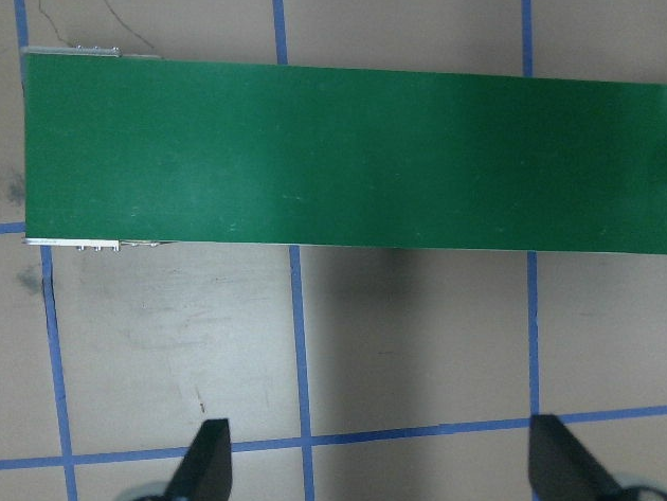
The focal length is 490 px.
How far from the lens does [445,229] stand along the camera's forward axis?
42.3 centimetres

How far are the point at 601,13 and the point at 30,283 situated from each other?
62.7 centimetres

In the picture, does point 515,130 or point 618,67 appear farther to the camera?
point 618,67

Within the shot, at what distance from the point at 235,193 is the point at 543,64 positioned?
13.08 inches

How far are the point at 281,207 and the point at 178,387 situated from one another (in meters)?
0.223

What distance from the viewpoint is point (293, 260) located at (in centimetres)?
49.1

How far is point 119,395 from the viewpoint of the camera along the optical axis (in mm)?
494

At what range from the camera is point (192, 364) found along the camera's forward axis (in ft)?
1.624

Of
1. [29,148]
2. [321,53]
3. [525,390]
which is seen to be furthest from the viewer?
[525,390]

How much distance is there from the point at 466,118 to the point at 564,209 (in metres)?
0.118

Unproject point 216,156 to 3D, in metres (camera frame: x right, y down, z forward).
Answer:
(-0.098, -0.079, 0.411)

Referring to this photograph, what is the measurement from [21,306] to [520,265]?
1.641 feet

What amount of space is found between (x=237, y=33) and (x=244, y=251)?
0.211m

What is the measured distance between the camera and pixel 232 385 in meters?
0.498

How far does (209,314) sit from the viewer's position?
0.492 m

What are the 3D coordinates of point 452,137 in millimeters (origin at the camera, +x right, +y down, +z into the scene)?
(103, -98, 420)

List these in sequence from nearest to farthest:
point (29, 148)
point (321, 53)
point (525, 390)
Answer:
1. point (29, 148)
2. point (321, 53)
3. point (525, 390)

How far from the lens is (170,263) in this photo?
486 mm

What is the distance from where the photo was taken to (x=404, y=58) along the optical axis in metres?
0.480

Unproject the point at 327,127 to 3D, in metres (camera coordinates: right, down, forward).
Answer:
(-0.005, -0.104, 0.415)

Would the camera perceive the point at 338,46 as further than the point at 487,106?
Yes

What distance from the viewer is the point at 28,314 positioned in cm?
48.4

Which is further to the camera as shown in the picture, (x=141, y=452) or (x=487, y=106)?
(x=141, y=452)
